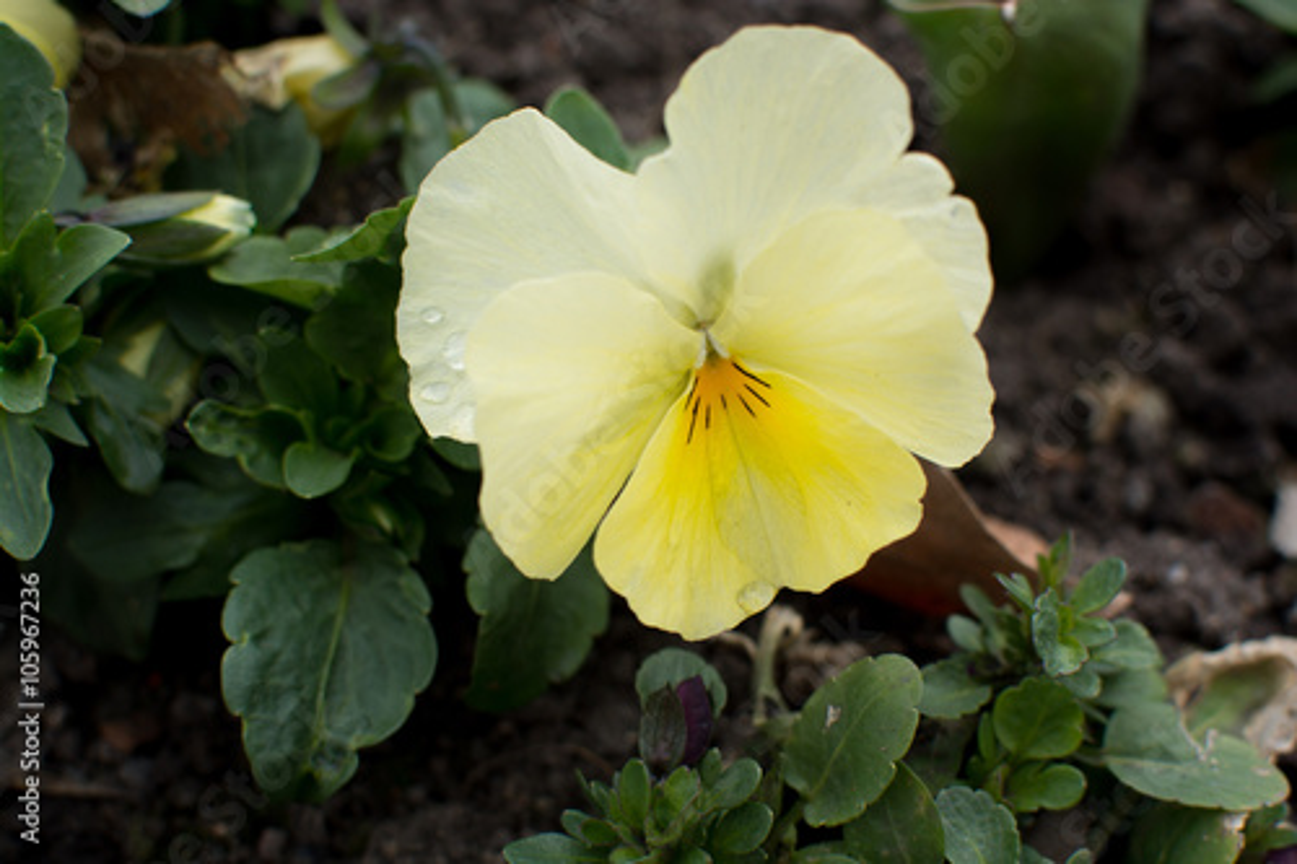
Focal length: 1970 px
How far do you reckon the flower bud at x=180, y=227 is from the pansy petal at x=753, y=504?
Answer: 8.0 cm
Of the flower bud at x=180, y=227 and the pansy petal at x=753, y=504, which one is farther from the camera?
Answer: The flower bud
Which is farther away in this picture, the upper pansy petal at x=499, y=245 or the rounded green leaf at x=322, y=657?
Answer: The rounded green leaf
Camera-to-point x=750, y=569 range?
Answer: 20.1 cm
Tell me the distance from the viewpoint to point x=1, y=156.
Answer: 22.4 cm
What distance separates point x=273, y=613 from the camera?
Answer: 22.9 cm
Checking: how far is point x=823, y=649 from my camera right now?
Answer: 24.7 cm
